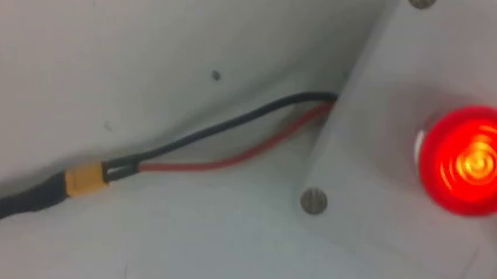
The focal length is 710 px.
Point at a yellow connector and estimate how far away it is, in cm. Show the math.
Location: (86, 179)
Opposite edges: (66, 183), (102, 175)
Size in the image = sqrt((102 - 66)**2 + (183 - 175)**2) = 37 px
True size ~ 1.4 cm
Distance from the camera = focal length * true size / size in the image = 710 * 1.4 / 37 = 26.9 cm
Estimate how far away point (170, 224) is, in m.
0.269
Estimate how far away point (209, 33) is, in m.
0.254
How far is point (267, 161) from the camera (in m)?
0.258
